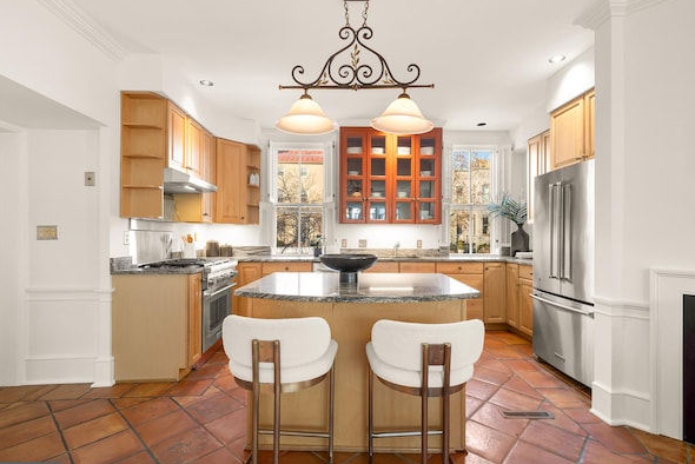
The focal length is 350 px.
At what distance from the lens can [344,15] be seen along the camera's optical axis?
260 centimetres

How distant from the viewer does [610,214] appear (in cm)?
233

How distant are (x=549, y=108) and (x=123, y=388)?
4.62 meters

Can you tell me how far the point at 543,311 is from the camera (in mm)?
3261

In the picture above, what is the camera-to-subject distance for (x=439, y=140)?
4.76 metres

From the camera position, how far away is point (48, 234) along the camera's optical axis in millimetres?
3019

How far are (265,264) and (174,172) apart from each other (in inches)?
66.2

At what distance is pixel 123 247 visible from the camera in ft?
10.4

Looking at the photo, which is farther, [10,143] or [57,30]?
[10,143]

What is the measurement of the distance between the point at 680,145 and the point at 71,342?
4714 millimetres

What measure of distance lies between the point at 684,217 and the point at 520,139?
9.89 feet

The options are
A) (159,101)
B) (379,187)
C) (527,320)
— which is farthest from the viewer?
(379,187)

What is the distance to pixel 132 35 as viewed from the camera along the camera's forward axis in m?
2.89

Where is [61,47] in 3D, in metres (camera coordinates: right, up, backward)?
(-2.00, 1.29, -2.56)

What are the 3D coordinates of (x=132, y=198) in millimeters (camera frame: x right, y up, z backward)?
(-1916, 297, -3218)

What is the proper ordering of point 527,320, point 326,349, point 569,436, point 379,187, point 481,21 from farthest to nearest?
point 379,187 > point 527,320 > point 481,21 > point 569,436 > point 326,349

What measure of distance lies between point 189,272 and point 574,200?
3.29 m

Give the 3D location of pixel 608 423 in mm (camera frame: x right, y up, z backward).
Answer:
(1737, -1274, -2284)

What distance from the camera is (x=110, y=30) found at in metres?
2.81

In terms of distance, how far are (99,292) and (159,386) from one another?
3.04 feet

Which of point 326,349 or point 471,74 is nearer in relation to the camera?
point 326,349

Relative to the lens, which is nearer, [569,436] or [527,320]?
[569,436]

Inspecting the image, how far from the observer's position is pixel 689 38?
83.8 inches
